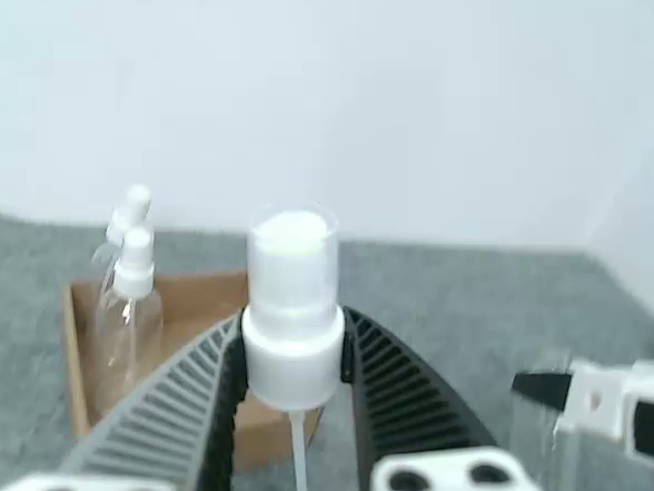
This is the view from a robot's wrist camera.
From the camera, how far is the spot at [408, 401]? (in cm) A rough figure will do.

The spot at [408, 401] sits about 9cm away.

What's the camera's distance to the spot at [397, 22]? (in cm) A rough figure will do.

I'd say 59cm.

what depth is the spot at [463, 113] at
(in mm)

Close to 687mm.

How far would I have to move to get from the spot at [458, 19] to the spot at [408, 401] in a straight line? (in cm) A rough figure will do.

My estimate is 61cm.

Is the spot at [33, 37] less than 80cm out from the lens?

Yes

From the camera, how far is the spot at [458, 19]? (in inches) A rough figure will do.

I'd estimate 24in.

